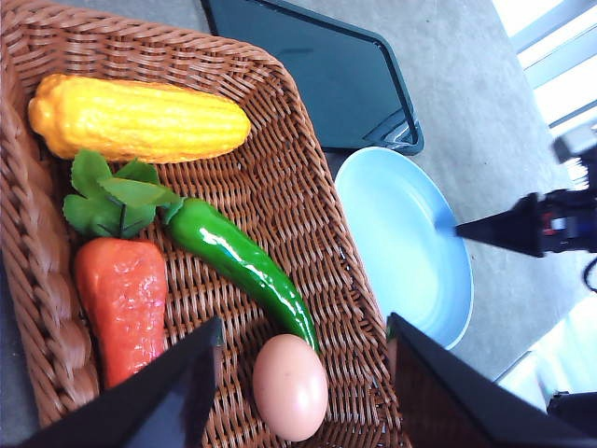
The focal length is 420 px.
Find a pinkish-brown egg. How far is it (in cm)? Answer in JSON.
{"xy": [290, 386], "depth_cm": 23.8}
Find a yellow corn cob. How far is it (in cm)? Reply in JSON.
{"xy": [141, 118], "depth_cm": 22.9}
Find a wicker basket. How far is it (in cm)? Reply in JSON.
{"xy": [280, 178], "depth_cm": 31.2}
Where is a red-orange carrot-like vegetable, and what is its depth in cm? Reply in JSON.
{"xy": [121, 294], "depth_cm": 20.3}
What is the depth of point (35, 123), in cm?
20.6
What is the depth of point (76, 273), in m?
0.204
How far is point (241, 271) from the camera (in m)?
0.260
